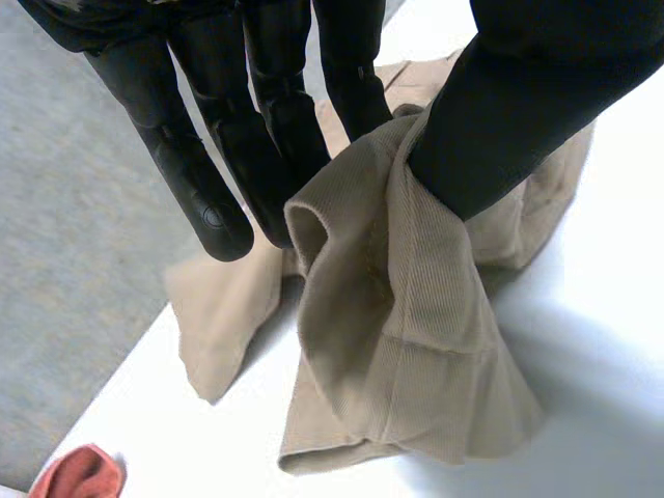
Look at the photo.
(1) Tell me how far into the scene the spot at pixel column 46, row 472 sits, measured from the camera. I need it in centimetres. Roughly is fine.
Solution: 37
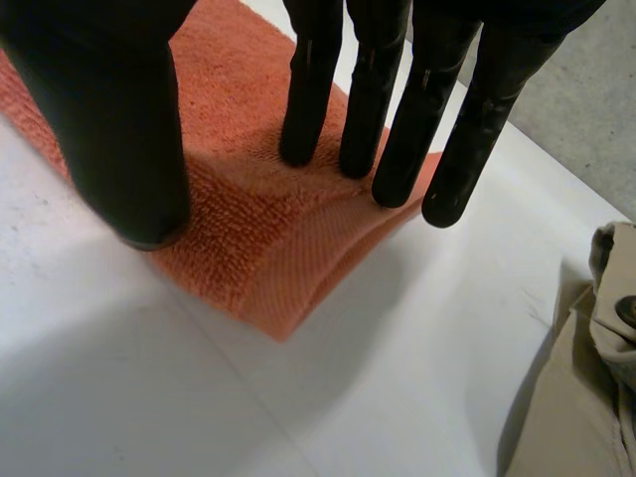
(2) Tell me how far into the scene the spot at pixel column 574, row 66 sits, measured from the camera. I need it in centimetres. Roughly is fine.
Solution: 47
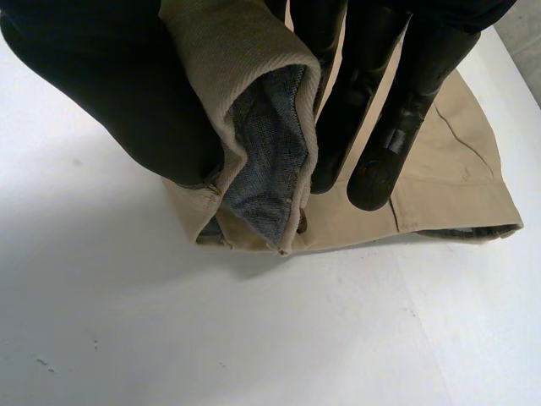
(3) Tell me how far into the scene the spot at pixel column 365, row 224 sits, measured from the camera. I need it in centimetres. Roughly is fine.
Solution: 22
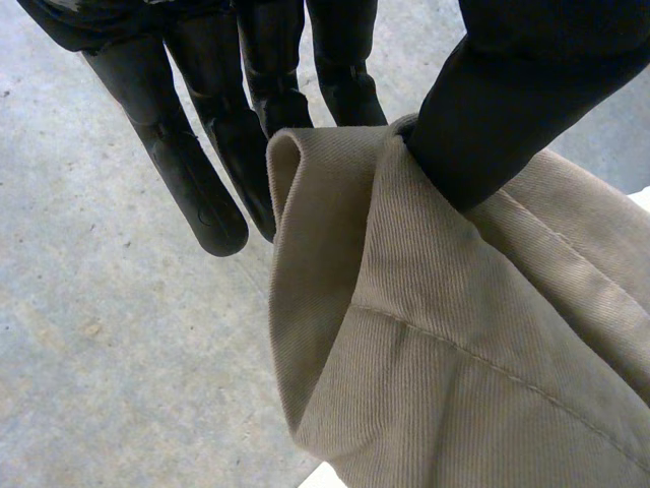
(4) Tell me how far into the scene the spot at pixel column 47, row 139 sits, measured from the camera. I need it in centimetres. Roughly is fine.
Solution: 64
